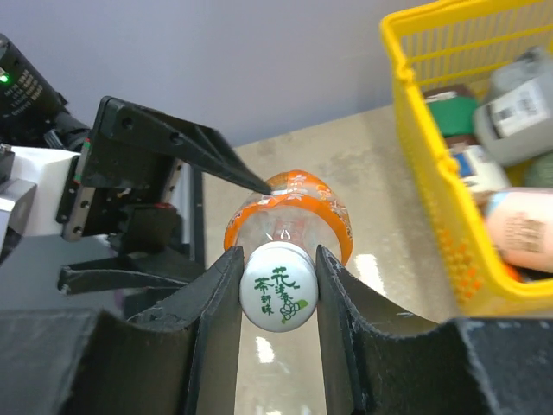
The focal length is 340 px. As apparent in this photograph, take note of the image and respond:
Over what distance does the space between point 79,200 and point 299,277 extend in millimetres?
177

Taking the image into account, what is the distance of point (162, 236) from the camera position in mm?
301

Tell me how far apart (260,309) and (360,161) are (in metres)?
0.600

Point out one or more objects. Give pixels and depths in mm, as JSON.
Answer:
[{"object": "bottle", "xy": [290, 215], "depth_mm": 171}]

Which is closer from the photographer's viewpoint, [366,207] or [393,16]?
[393,16]

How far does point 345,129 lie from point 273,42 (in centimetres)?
23.1

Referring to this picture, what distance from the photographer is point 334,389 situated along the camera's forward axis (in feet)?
0.312

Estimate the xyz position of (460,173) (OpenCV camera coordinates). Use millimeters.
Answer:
(262, -58, 499)

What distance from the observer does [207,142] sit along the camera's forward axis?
10.33 inches

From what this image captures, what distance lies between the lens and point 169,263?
0.936 feet

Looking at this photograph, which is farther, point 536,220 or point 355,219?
point 355,219

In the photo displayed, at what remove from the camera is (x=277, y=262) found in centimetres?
12.2

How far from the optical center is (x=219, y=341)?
0.086 meters

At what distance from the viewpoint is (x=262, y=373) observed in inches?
20.38

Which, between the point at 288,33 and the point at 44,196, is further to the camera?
the point at 288,33

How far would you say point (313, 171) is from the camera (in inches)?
27.48

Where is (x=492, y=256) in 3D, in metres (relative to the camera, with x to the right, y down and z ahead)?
(0.185, 0.039, 0.298)

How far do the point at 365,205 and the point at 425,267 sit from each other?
0.501 ft
